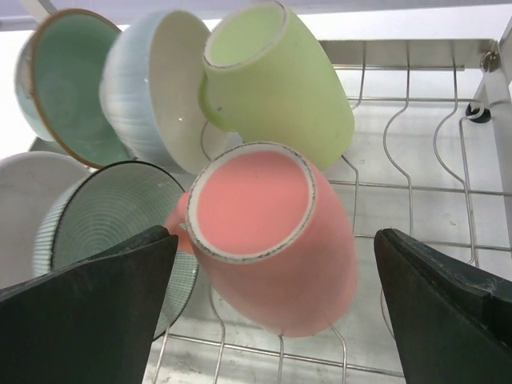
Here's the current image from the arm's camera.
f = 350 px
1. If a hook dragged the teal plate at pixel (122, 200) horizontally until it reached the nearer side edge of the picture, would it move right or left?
left
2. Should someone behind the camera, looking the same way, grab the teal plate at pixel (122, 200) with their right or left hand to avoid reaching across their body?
left
